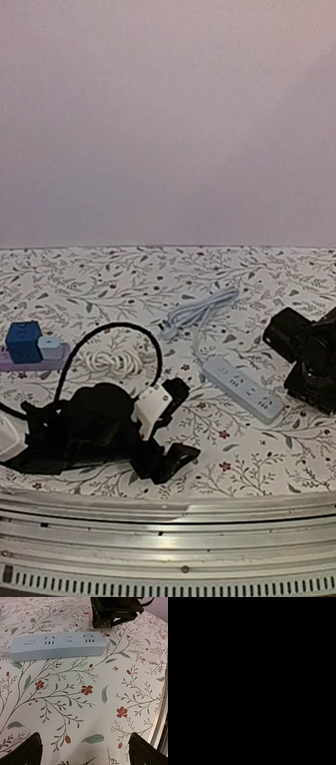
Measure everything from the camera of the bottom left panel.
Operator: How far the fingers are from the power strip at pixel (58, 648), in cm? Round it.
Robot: That's about 15 cm.
